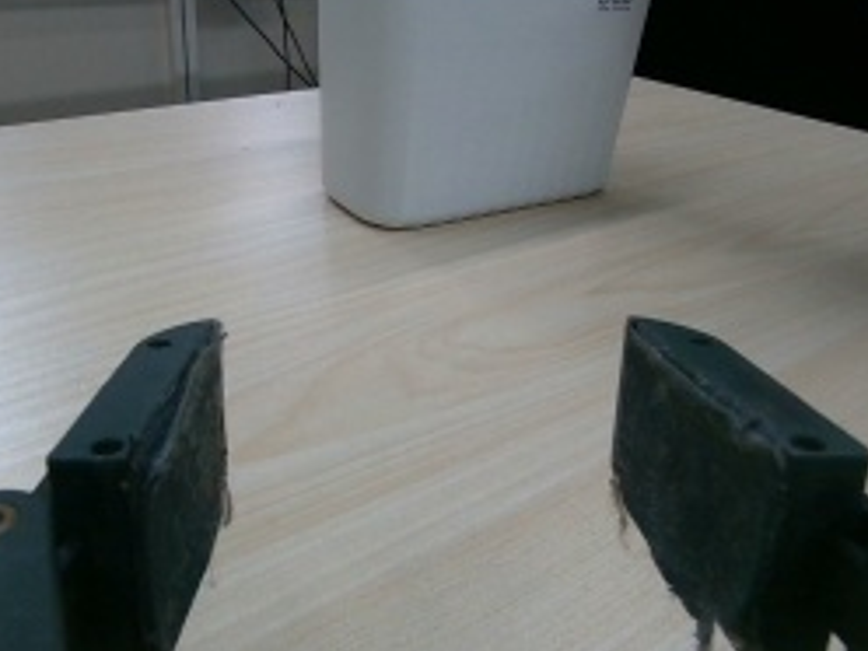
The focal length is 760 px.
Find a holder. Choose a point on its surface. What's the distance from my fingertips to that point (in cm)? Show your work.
Where the fingertips would meet: at (428, 369), depth ≈ 11.4 cm
Holder: at (477, 71), depth ≈ 31.1 cm
Ahead = object depth - fingertip depth = 31.1 - 11.4 = 19.7 cm
Right of the fingertips ≈ 3.7 cm
Down from the fingertips ≈ -10.9 cm
Total distance = sqrt(ahead^2 + right^2 + down^2) = sqrt(19.7^2 + 3.7^2 + (-10.9)^2) = 22.8 cm
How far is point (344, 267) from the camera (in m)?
0.305
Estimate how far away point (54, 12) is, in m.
1.454
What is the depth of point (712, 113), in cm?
55.9
